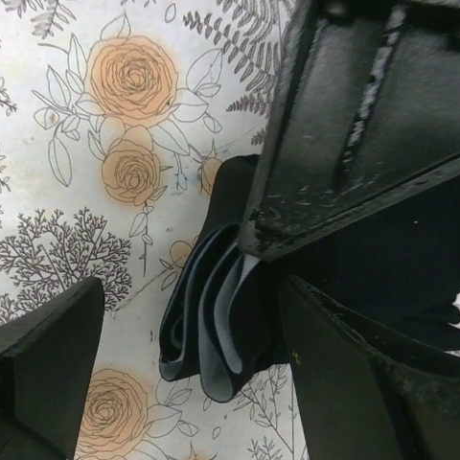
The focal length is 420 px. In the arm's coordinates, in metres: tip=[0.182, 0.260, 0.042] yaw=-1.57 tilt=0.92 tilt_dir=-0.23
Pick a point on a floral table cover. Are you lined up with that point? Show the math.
Floral table cover: pixel (34, 122)
Going straight down, the gripper lands at: (165, 275)
Error right in the image ≈ -0.056 m
Error up in the image ≈ 0.065 m
Image right, in the arm's axes = (cos(yaw), sin(yaw)) = (cos(-1.57), sin(-1.57)) = (0.001, -1.000)
Image up, in the arm's axes = (-sin(yaw), cos(yaw)) = (1.000, 0.001)
Move = error right × image right + error up × image up = -0.056 × (0.001, -1.000) + 0.065 × (1.000, 0.001) = (0.065, 0.056) m
Goal = tip + move = (0.182, 0.260) + (0.065, 0.056) = (0.247, 0.316) m
Distance to move = √(0.065² + 0.056²) = 0.086 m
Lined up (within 0.02 m)? 0.086 ≥ 0.02, so no
